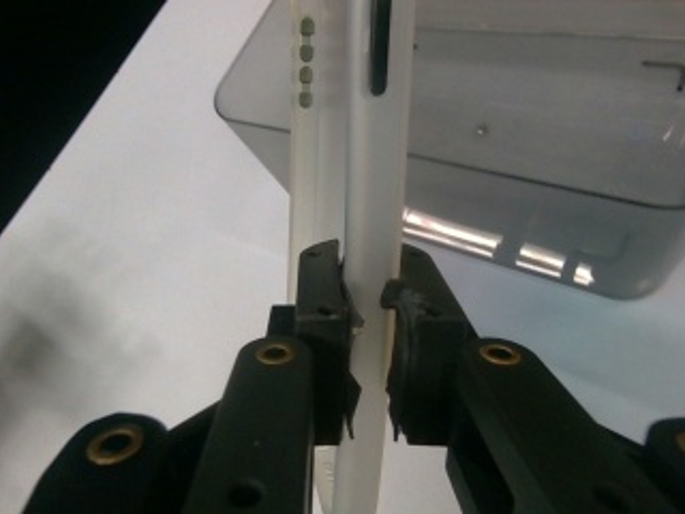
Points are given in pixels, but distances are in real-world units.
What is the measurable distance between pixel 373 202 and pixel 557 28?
0.984ft

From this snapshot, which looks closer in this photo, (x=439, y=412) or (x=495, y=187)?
(x=439, y=412)

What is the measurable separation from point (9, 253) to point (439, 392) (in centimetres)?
47.8

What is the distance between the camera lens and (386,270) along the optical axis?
8.9 cm

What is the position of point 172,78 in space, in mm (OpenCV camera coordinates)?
(-165, -173, 440)

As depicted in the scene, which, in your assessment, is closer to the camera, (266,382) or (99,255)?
(266,382)

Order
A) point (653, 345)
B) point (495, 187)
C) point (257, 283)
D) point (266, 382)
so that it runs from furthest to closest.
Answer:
point (257, 283) > point (653, 345) > point (495, 187) > point (266, 382)

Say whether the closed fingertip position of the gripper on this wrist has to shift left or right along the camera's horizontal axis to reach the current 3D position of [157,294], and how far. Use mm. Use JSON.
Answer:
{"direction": "left", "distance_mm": 140}

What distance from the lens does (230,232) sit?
338 millimetres

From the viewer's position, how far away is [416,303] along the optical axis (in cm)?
8.2

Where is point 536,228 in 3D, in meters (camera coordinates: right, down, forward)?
(0.081, -0.012, 0.201)

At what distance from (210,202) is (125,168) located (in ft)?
0.381

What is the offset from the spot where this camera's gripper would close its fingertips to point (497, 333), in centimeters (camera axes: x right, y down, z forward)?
(7.9, 3.4, 13.7)

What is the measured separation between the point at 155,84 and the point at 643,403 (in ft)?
1.501

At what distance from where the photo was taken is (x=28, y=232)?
42.3 cm

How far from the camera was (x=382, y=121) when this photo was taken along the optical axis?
0.079m

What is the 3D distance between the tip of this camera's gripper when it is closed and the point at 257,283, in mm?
208

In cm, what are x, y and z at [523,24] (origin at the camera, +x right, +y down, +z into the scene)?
(12.3, -15.8, 32.3)

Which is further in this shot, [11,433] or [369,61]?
[11,433]

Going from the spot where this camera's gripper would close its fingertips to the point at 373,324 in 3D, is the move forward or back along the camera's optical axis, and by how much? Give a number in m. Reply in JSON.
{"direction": "back", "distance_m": 0.022}

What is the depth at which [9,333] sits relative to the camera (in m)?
0.378

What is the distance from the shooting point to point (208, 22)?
1.494ft

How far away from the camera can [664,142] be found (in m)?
0.260

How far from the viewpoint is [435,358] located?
0.078m

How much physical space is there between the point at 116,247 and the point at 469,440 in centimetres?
36.7

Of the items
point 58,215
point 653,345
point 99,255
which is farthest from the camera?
point 58,215

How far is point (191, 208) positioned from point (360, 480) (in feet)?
0.984
